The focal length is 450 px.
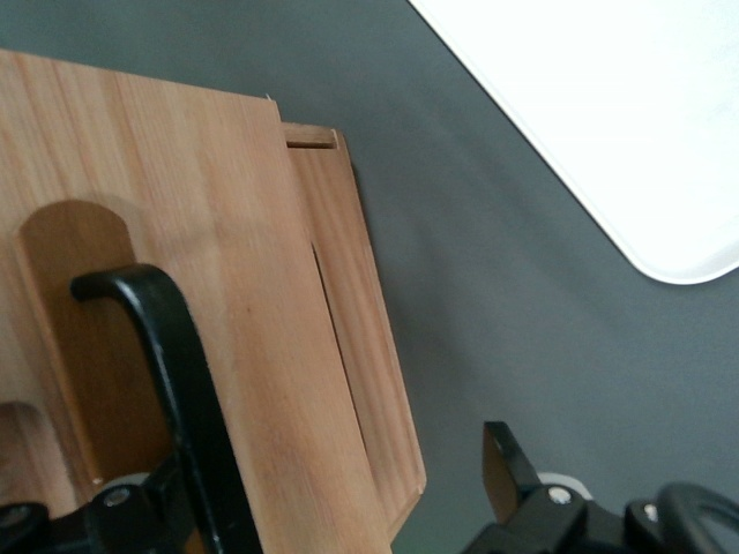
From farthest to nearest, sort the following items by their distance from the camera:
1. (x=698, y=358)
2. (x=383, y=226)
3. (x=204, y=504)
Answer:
(x=383, y=226)
(x=698, y=358)
(x=204, y=504)

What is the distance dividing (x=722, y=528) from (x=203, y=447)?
114 millimetres

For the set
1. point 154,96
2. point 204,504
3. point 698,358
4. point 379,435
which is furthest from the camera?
point 379,435

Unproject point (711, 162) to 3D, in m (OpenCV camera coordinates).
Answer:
(0.202, -0.069, 0.265)

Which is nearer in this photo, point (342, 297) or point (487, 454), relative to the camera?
point (487, 454)

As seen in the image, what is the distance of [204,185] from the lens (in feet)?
0.561

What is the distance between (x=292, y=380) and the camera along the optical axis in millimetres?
190

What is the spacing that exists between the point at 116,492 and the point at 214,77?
44.1cm

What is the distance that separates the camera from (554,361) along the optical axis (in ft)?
1.115

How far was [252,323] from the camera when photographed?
178 millimetres

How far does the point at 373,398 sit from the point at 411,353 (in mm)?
64

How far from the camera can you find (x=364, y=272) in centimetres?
38.0

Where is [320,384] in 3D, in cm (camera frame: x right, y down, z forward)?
(-2.5, 4.9, 20.4)

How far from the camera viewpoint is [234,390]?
164 millimetres

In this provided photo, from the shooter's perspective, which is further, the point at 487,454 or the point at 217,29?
the point at 217,29

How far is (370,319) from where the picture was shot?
1.230 feet

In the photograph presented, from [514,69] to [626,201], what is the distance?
0.387ft

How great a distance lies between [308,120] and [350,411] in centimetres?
28.1

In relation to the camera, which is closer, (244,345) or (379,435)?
(244,345)

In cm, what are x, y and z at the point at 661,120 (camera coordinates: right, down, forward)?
(17.7, -9.7, 27.2)

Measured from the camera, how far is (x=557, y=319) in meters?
0.332

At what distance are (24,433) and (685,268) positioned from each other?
33.8 cm

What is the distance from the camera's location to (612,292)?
309 millimetres
